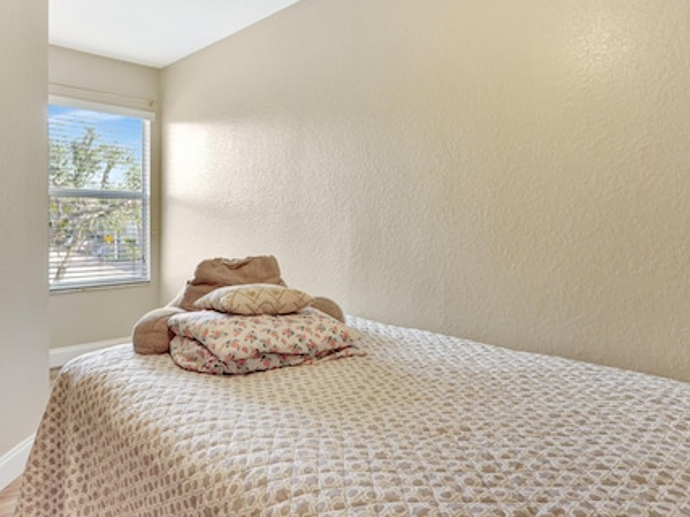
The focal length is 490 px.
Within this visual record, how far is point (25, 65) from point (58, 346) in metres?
2.24

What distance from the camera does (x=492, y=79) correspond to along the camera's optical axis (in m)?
1.95

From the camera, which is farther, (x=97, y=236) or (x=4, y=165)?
(x=97, y=236)

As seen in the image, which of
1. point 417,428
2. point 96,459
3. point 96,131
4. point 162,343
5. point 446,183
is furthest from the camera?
point 96,131

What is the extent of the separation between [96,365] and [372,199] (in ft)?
4.67

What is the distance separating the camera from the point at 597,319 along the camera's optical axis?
173cm

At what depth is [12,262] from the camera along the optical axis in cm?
216

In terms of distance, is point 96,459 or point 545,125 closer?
point 96,459

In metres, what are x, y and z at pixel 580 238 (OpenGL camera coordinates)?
(0.82, 0.08, -1.75)

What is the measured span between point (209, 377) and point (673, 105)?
166 centimetres

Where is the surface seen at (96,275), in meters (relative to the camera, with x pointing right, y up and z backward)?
(-1.98, -0.13, -3.87)

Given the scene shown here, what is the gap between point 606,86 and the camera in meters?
1.65

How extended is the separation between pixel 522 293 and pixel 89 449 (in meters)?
1.55

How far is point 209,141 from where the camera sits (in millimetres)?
3553

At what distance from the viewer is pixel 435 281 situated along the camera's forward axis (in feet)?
7.27

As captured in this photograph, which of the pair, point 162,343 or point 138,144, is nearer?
point 162,343

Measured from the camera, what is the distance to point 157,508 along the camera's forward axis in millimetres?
1115

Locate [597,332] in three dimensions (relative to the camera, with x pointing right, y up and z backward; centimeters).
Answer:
(86, -25, -174)

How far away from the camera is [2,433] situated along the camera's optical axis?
7.09 feet

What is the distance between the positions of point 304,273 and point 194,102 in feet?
5.83

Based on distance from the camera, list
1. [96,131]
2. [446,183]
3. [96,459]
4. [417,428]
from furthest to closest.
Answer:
[96,131], [446,183], [96,459], [417,428]

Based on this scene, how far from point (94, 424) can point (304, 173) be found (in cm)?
176

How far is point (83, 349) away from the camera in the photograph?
3.77 m
